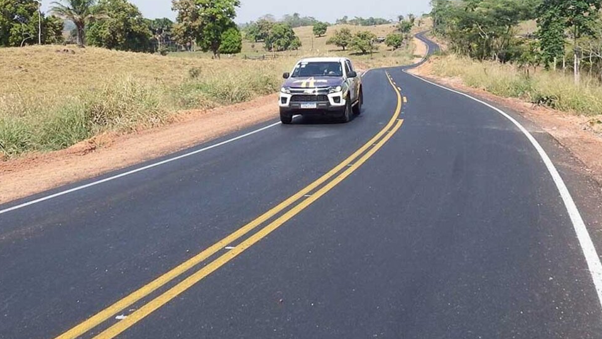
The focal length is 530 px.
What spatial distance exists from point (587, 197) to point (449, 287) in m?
3.84

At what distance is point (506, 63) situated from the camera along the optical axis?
1728 inches

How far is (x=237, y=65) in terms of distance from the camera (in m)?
46.9

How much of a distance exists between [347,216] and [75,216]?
3477 millimetres

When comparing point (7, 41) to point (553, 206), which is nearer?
point (553, 206)

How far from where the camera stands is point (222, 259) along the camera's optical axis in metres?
5.13

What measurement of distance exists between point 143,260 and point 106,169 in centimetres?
530

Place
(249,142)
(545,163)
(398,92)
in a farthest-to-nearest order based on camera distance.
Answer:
(398,92)
(249,142)
(545,163)

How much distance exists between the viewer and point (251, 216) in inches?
256

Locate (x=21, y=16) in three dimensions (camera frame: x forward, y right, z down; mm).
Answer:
(65050, -34088, -18635)

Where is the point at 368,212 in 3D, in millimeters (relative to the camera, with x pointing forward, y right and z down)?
(6554, 835, 532)

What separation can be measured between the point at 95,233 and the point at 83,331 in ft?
7.92

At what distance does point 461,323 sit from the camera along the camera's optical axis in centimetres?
386

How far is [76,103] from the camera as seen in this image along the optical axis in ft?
48.9

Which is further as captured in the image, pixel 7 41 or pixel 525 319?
pixel 7 41

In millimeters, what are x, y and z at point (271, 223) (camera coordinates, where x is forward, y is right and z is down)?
(6180, -347, 632)

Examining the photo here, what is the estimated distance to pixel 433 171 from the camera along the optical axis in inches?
339

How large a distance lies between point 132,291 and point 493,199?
4735mm

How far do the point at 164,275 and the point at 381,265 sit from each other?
1.98 metres

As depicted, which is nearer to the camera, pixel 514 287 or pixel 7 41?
pixel 514 287

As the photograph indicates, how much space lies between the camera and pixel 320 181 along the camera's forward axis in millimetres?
8122

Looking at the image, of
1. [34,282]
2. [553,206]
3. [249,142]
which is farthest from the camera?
[249,142]

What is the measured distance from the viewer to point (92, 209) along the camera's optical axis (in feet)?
23.3
